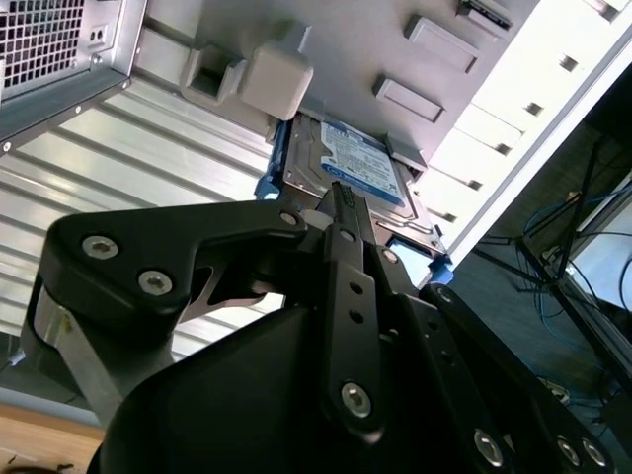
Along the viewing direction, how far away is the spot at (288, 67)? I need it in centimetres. About 17.5 centimetres from the camera.
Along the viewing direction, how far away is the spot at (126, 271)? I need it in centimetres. About 7.2 centimetres from the camera.
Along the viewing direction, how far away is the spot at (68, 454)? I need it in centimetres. About 87.0 centimetres from the camera.
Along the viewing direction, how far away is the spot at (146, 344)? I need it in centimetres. About 7.3 centimetres from the camera.
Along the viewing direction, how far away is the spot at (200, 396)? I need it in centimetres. About 6.1 centimetres from the camera.
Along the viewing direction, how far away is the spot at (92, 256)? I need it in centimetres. About 7.2 centimetres from the camera.
